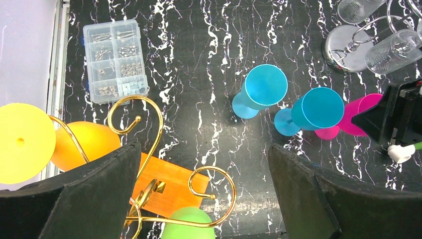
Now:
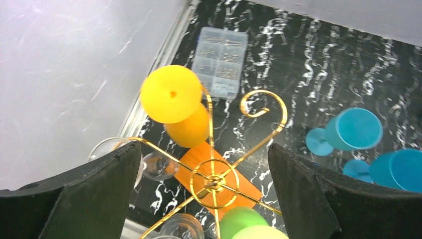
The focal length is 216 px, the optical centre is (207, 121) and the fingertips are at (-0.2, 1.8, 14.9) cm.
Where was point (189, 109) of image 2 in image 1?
[48, 152]
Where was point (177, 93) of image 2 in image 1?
[24, 140]
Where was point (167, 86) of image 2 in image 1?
[10, 133]
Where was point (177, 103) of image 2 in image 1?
[31, 150]
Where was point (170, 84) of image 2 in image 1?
[14, 129]
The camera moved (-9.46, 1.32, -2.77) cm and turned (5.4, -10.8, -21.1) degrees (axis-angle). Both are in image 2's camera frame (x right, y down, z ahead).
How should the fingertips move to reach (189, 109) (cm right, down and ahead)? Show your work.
Same point in image 1: (48, 152)
Lens distortion: small
With the camera's turn undone = (48, 152) rotated by (-5.4, 10.8, 21.1) degrees = (99, 121)
Disparity in x = 99 − 189 = -90 px
Pixels from centre = 99 − 207 = -108 px
Depth = (focal length × move right − pixels from centre × move ahead) ÷ disparity = (216 × (-9.46) − (-108) × (-2.77)) ÷ (-90) = (-2043.36 − 299.16) ÷ (-90) = -2342.52 ÷ (-90) = 26.0 cm
Right of the camera = (x − centre x) × depth ÷ focal length = (189 − 207) × 26.0 ÷ 216 = -2.2 cm
Down from the camera = (y − centre y) × depth ÷ focal length = (109 − 121) × 26.0 ÷ 216 = -1.4 cm
Offset = (right, down, depth) − fingertips = (-2.2, -1.4, 26.0) − (-0.2, 1.8, 14.9) = (-2.0, -3.2, 11.1) cm
If I closed now, would that point be between the fingertips? no
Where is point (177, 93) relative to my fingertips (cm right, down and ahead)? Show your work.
Same point in image 1: (24, 140)
Lens distortion: small
With the camera's turn undone = (24, 140) rotated by (-5.4, 10.8, 21.1) degrees = (86, 104)
Disparity in x = 86 − 177 = -91 px
Pixels from centre = 86 − 207 = -121 px
Depth = (focal length × move right − pixels from centre × move ahead) ÷ disparity = (216 × (-9.46) − (-121) × (-2.77)) ÷ (-91) = (-2043.36 − 335.17) ÷ (-91) = -2378.53 ÷ (-91) = 26.1 cm
Right of the camera = (x − centre x) × depth ÷ focal length = (177 − 207) × 26.1 ÷ 216 = -3.6 cm
Down from the camera = (y − centre y) × depth ÷ focal length = (93 − 121) × 26.1 ÷ 216 = -3.4 cm
Offset = (right, down, depth) − fingertips = (-3.6, -3.4, 26.1) − (-0.2, 1.8, 14.9) = (-3.4, -5.2, 11.2) cm
If I closed now, would that point be between the fingertips? no
